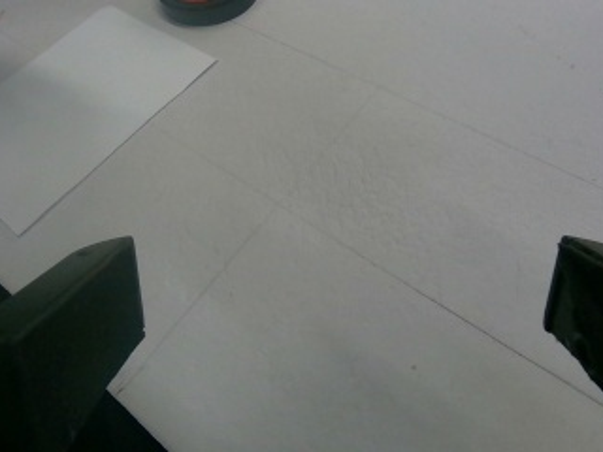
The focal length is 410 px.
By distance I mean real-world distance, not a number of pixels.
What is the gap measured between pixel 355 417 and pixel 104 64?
24.7cm

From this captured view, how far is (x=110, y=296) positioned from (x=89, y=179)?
16.2 cm

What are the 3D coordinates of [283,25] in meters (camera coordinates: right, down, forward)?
(-0.011, -0.128, 0.260)

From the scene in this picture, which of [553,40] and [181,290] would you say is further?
[553,40]

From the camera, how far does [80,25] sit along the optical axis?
277 millimetres

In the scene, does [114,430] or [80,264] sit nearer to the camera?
[80,264]

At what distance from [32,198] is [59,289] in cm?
18.0

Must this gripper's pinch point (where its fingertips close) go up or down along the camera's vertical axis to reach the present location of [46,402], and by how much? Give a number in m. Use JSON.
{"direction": "down", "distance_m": 0.019}

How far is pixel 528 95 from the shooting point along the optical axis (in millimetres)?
218

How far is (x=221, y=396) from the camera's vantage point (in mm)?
162

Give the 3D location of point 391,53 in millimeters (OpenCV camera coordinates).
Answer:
(53, -102, 241)

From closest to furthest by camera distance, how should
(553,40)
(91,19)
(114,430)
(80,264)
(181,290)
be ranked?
(80,264) → (114,430) → (181,290) → (553,40) → (91,19)

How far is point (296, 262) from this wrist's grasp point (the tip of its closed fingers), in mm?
75

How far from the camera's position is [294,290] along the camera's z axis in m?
0.179

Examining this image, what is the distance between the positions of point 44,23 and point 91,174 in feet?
0.475

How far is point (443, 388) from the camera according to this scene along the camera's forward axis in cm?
15.6

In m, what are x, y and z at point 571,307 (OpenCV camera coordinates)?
(0.056, 0.017, 0.083)

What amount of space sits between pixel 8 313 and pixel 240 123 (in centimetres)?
17.9

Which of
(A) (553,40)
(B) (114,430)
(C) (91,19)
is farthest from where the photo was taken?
(C) (91,19)

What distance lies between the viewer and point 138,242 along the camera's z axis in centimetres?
19.7

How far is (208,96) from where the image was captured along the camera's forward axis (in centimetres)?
23.6

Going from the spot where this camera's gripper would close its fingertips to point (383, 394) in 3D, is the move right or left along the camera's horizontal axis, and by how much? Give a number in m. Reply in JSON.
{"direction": "right", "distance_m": 0.022}

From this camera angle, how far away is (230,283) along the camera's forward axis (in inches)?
7.23

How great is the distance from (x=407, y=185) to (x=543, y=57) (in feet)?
0.390

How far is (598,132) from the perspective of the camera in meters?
0.203

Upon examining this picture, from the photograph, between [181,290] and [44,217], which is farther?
[44,217]

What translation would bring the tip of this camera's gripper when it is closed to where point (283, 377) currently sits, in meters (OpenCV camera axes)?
(-0.017, 0.054, 0.051)
